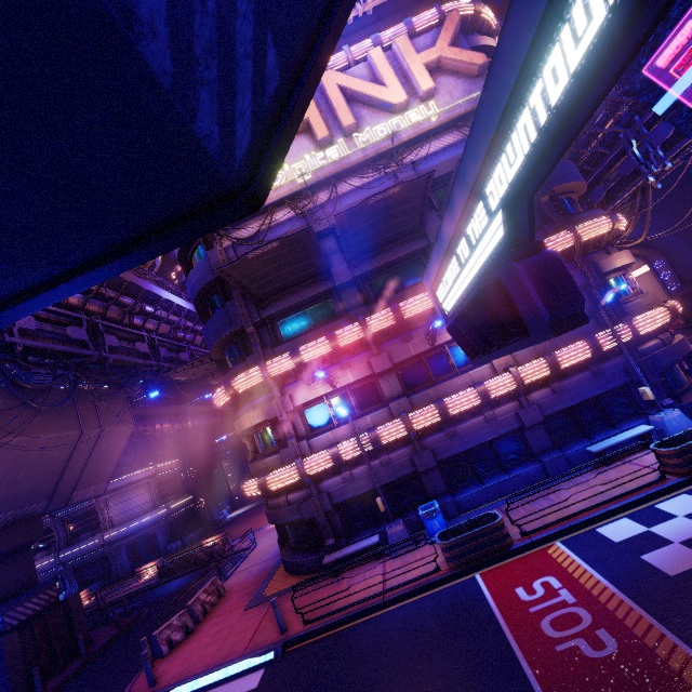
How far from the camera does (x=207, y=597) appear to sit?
16.4 meters

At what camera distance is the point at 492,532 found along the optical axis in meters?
10.9

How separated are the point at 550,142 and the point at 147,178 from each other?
2.24 meters

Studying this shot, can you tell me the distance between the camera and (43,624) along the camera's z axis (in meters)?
17.0

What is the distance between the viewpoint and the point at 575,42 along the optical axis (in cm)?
157

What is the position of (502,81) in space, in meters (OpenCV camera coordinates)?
(0.93, -1.57, 2.06)

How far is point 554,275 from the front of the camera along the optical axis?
8.68 ft

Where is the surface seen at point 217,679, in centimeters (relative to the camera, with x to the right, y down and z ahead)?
(-397, 1033, 1071)

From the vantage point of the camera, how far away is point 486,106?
230 centimetres

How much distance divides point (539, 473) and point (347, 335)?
33.1 feet

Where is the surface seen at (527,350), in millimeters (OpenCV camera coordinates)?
(8138, 219, 15547)

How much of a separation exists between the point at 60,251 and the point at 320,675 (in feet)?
38.2

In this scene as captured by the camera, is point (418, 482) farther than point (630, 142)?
No

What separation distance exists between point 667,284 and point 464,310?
51439 mm

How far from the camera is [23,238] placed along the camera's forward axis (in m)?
1.87

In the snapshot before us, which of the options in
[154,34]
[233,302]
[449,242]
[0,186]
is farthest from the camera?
[233,302]

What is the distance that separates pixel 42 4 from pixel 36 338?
67.1ft

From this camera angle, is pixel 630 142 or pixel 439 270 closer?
pixel 439 270

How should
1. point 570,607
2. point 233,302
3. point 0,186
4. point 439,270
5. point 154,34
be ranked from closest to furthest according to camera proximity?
point 154,34
point 0,186
point 439,270
point 570,607
point 233,302

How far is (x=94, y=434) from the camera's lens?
21078mm

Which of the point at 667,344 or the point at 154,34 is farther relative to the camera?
the point at 667,344

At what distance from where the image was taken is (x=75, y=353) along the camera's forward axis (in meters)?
17.7

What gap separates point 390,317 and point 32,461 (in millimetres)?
19613
